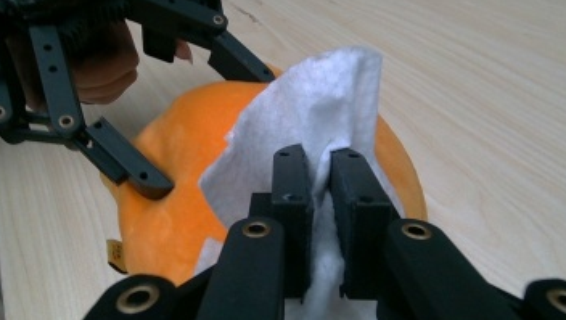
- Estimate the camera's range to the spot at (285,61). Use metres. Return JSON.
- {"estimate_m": 0.31}
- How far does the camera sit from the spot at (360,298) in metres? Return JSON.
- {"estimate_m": 0.08}
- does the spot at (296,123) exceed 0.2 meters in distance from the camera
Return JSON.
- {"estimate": false}
